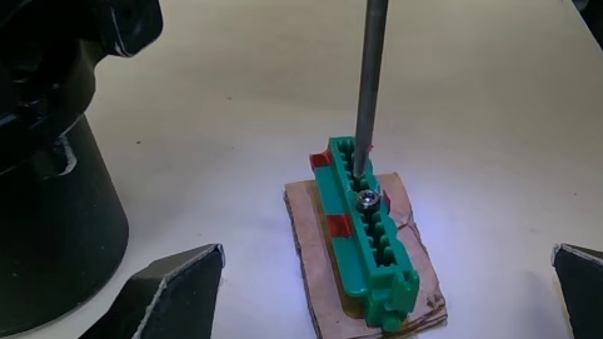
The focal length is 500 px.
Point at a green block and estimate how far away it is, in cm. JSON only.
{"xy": [378, 274], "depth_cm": 9.1}
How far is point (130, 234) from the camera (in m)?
0.118
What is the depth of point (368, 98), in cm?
9.7
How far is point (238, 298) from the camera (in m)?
0.106
